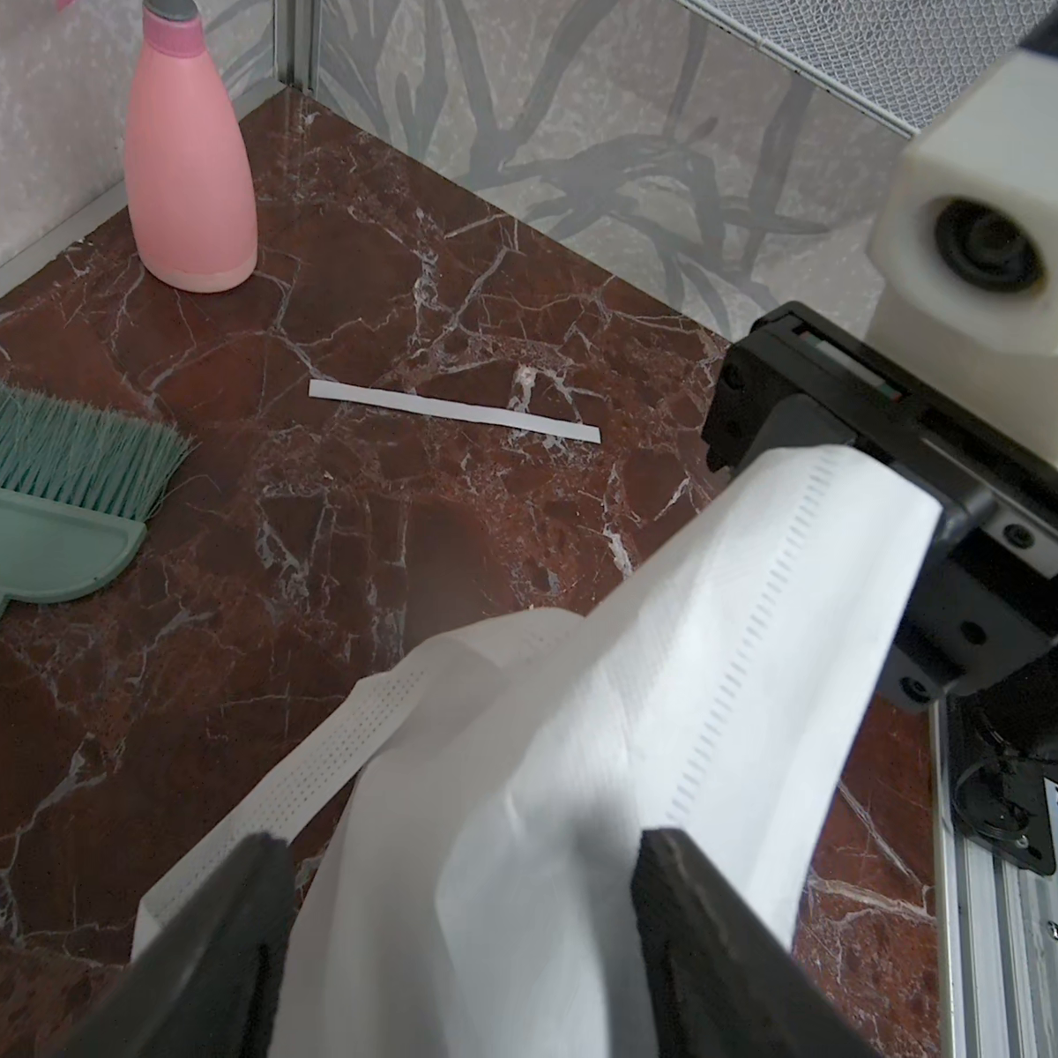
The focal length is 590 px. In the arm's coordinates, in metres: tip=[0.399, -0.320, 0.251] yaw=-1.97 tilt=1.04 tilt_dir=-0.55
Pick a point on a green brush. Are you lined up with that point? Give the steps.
Green brush: pixel (34, 494)
Going straight down, the gripper lands at: (346, 897)
Error right in the image ≈ -0.191 m
Error up in the image ≈ 0.182 m
Image right, in the arm's axes = (cos(yaw), sin(yaw)) = (cos(-1.97), sin(-1.97)) = (-0.389, -0.921)
Image up, in the arm's axes = (-sin(yaw), cos(yaw)) = (0.921, -0.389)
Move = error right · image right + error up · image up = -0.191 · (-0.389, -0.921) + 0.182 · (0.921, -0.389) = (0.242, 0.105) m
New position = tip + move = (0.399, -0.320) + (0.242, 0.105) = (0.641, -0.215) m
Length of the move = √(0.242² + 0.105²) = 0.264 m
Lined up (within 0.02 m)? 0.264 ≥ 0.02, so no
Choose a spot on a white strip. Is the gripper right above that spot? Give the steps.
White strip: pixel (445, 409)
Going straight down, the gripper lands at: (346, 897)
Error right in the image ≈ 0.045 m
Error up in the image ≈ 0.299 m
Image right, in the arm's axes = (cos(yaw), sin(yaw)) = (cos(-1.97), sin(-1.97)) = (-0.389, -0.921)
Image up, in the arm's axes = (-sin(yaw), cos(yaw)) = (0.921, -0.389)
Move = error right · image right + error up · image up = 0.045 · (-0.389, -0.921) + 0.299 · (0.921, -0.389) = (0.258, -0.158) m
New position = tip + move = (0.399, -0.320) + (0.258, -0.158) = (0.657, -0.478) m
Length of the move = √(0.258² + (-0.158)²) = 0.303 m
Lined up (within 0.02 m)? 0.303 ≥ 0.02, so no
